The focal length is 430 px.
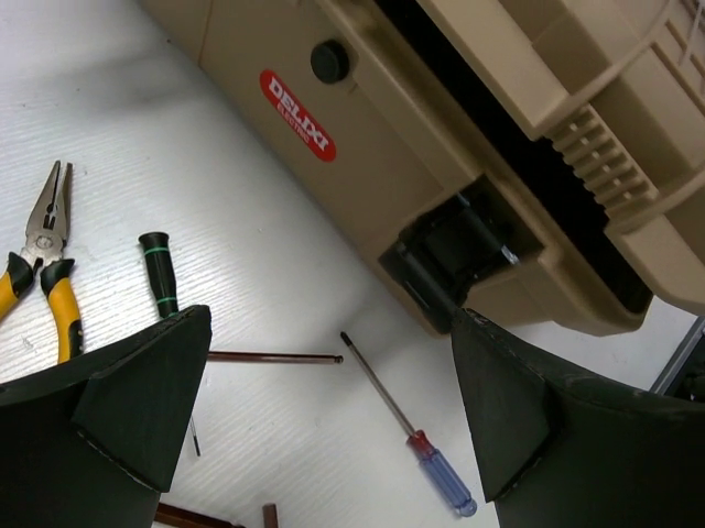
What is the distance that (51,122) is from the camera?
0.977 feet

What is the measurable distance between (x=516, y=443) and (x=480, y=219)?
0.463 ft

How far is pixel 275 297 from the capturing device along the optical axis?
329 millimetres

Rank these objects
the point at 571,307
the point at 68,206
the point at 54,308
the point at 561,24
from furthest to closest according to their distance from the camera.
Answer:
the point at 68,206 → the point at 54,308 → the point at 571,307 → the point at 561,24

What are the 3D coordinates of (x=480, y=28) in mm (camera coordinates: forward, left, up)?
(181, -58, 102)

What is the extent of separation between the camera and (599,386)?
7.8 centimetres

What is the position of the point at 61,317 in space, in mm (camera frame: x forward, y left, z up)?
(255, 168, -29)

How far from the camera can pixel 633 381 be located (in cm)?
48.1

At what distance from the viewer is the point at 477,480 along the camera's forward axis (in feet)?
1.165

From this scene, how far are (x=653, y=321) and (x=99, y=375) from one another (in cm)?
62.3

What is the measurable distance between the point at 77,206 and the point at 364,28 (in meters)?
0.218

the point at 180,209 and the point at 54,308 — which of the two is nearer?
the point at 54,308

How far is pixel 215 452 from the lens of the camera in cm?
27.9

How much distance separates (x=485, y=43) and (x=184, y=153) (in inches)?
9.38

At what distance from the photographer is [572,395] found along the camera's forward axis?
73 mm

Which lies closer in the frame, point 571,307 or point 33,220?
point 571,307

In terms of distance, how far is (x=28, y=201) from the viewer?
27.6cm

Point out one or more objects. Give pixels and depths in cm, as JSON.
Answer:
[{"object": "pliers", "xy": [50, 264], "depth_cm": 26.2}, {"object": "blue-handled screwdriver", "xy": [443, 475], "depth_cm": 33.3}]
